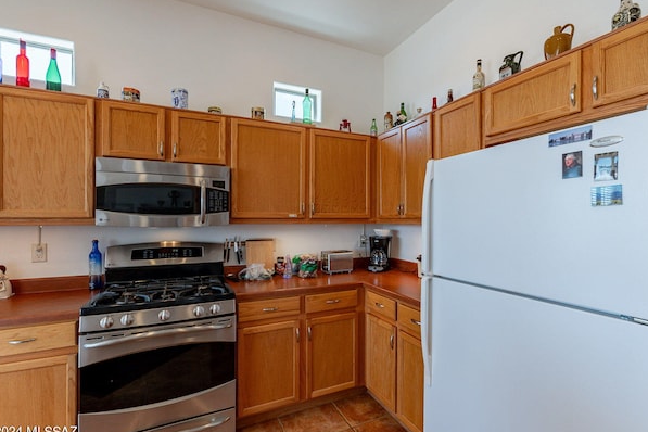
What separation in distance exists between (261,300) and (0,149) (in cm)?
173

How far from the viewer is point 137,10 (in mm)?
2438

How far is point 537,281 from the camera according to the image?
1.07m

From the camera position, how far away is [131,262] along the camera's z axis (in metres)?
2.28

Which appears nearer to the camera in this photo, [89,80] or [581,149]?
[581,149]

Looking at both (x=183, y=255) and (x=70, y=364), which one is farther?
(x=183, y=255)

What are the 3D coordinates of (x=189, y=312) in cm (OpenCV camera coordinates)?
(-80, 57, 189)

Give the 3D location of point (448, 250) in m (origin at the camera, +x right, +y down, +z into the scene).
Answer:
(0.57, 0.16, 1.43)

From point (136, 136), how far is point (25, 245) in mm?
1029

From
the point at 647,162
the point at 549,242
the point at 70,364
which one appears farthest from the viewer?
the point at 70,364

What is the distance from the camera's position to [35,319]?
5.31ft

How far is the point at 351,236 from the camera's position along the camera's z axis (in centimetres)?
317

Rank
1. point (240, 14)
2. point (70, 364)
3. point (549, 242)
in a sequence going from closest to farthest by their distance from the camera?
1. point (549, 242)
2. point (70, 364)
3. point (240, 14)

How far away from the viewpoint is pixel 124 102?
6.91 ft

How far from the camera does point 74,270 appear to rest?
224 centimetres

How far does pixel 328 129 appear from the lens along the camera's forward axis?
2.79 meters

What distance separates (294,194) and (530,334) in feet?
6.26

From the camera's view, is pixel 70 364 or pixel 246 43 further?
pixel 246 43

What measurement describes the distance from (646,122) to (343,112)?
2551 mm

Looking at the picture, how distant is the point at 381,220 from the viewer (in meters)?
2.86

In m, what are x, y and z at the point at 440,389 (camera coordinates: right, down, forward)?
(0.55, 0.82, 1.48)

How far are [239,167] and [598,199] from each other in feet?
6.96

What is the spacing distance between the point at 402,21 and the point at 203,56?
5.59ft
